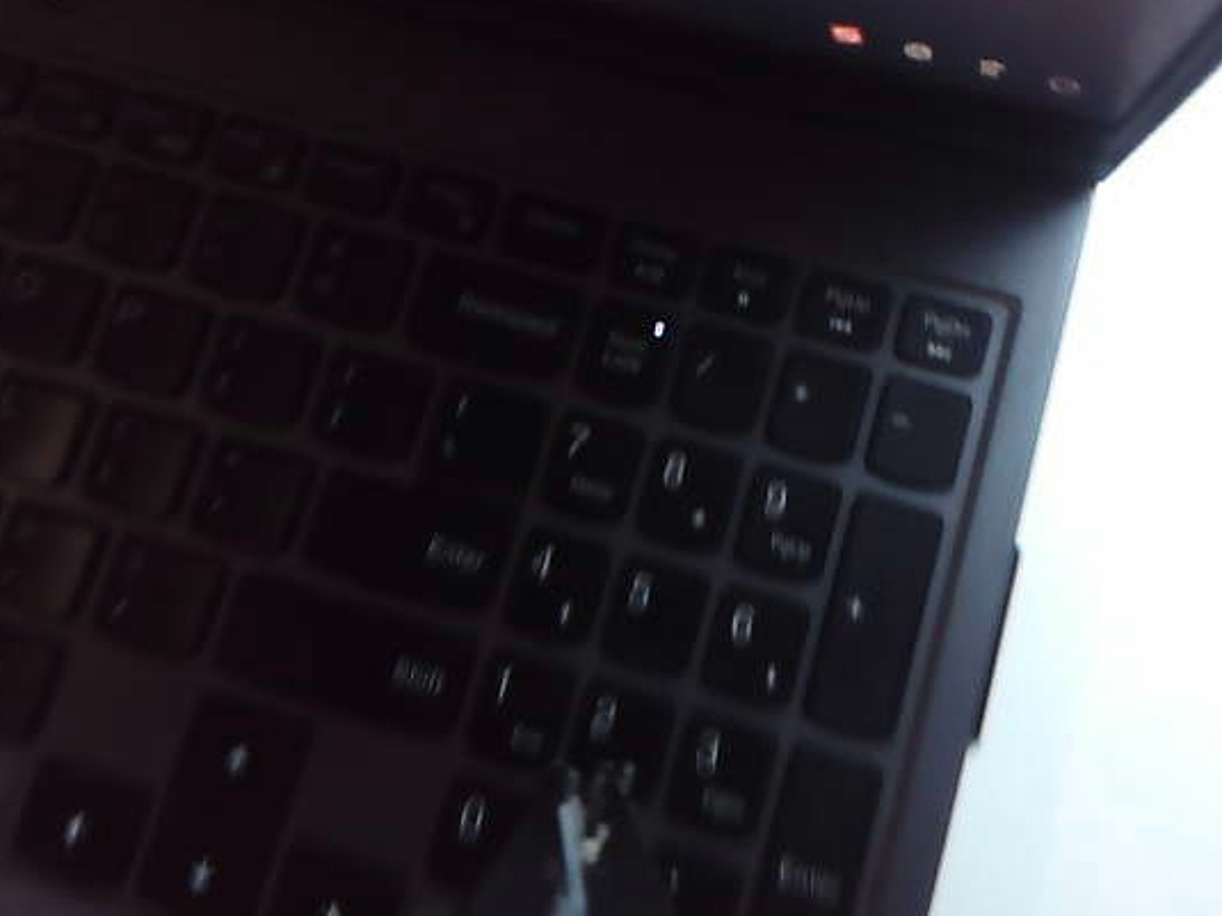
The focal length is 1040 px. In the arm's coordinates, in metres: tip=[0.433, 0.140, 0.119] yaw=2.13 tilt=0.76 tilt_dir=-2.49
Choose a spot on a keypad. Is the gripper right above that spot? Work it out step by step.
Keypad: pixel (684, 599)
Going straight down, the gripper lands at: (651, 697)
Error right in the picture ≈ 0.005 m
Error up in the picture ≈ 0.015 m
Picture right, in the arm's axes = (cos(yaw), sin(yaw)) = (cos(2.13), sin(2.13)) = (-0.531, 0.848)
Picture up, in the arm's axes = (-sin(yaw), cos(yaw)) = (-0.848, -0.531)
Move = error right · picture right + error up · picture up = 0.005 · (-0.531, 0.848) + 0.015 · (-0.848, -0.531) = (-0.015, -0.004) m
Target = tip + move = (0.433, 0.140) + (-0.015, -0.004) = (0.418, 0.136) m
Length of the move = √((-0.015)² + (-0.004)²) = 0.016 m
Lined up (within 0.02 m)? 0.016 < 0.02, so yes
